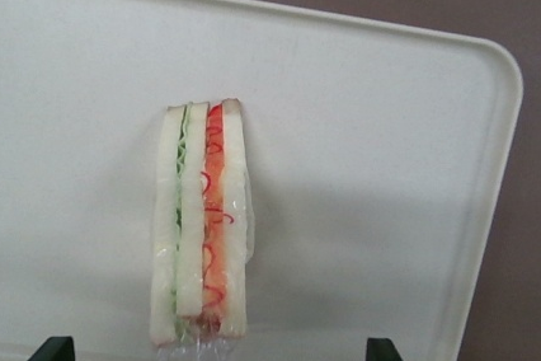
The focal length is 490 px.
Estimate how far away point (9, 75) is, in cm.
30.2
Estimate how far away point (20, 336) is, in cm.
33.7
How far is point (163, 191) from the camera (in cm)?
27.1
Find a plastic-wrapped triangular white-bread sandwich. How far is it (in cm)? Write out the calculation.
Position in the image: (202, 212)
Edge pixels: (154, 220), (253, 224)
Apparent size = sqrt((253 - 154)^2 + (224 - 220)^2) = 99 px
Actual size ≈ 5.3 cm
Distance = focal length * actual size / apparent size = 490 * 5.3 / 99 = 26.2 cm
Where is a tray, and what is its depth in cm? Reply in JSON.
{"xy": [42, 73], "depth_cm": 30.3}
